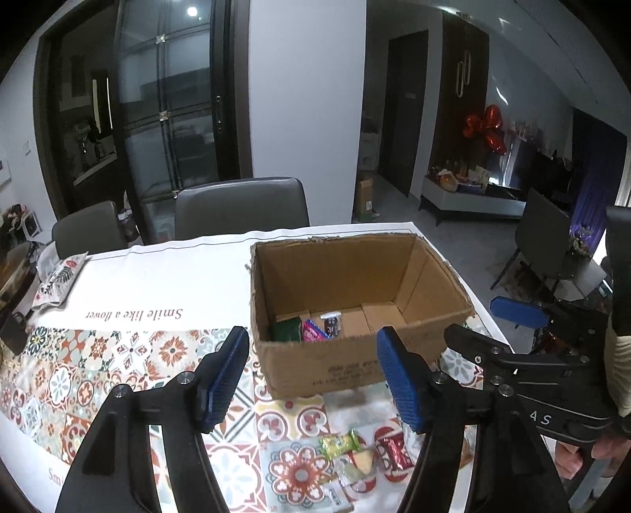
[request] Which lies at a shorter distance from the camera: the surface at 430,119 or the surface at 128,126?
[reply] the surface at 128,126
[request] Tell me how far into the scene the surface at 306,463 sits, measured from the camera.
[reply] 22 cm
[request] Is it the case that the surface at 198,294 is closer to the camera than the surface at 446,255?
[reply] yes
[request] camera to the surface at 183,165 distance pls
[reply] 119 cm
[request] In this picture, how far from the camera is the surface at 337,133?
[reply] 115 cm
